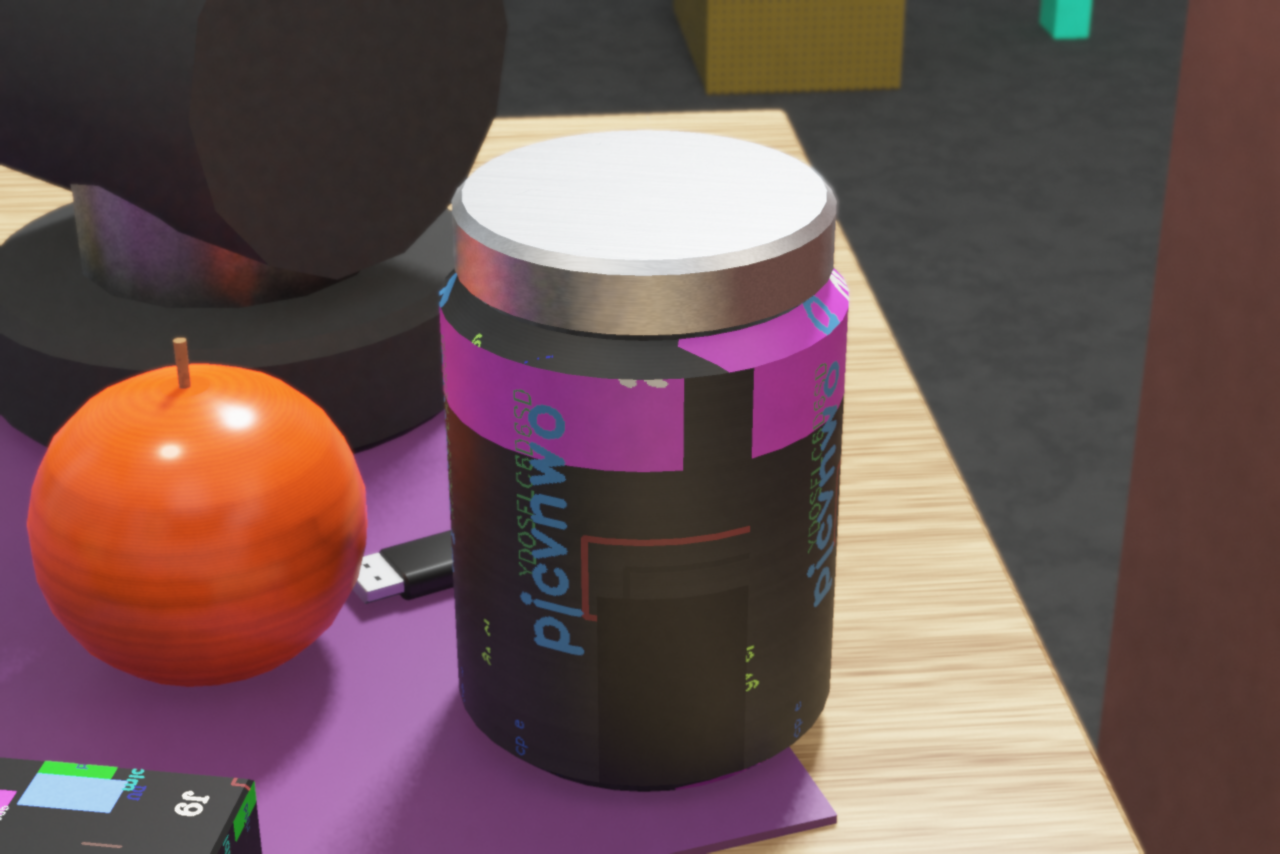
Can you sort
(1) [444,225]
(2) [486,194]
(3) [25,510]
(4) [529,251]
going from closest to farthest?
(4) [529,251] → (2) [486,194] → (3) [25,510] → (1) [444,225]

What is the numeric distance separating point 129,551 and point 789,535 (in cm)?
12.6

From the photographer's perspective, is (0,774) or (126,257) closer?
(0,774)

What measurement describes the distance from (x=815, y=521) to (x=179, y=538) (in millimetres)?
121

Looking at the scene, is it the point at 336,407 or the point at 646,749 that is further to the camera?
the point at 336,407

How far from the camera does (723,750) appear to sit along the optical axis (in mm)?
387

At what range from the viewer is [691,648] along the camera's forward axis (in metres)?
0.37

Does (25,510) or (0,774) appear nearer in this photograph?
(0,774)

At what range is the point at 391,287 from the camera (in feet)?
1.73

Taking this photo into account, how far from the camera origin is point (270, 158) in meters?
0.48

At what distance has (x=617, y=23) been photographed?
12.591 feet

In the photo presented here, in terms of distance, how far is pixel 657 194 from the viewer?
371 millimetres

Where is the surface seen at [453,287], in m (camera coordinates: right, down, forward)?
(-0.034, -0.026, 0.377)

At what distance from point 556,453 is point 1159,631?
1.777ft

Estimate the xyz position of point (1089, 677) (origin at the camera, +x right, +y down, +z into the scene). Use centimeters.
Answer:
(41.9, 23.3, 190.4)

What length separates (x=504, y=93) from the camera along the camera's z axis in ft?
11.36

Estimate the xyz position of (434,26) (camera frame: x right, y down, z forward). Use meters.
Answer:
(-0.051, -0.099, 0.505)

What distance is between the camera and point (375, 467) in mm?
513

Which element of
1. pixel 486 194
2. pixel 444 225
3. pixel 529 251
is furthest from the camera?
pixel 444 225

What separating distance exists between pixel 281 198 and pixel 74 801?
0.18m

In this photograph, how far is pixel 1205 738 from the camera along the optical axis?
0.79 m

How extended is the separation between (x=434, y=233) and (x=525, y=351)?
212 millimetres

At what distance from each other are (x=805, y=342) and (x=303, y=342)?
0.18 metres
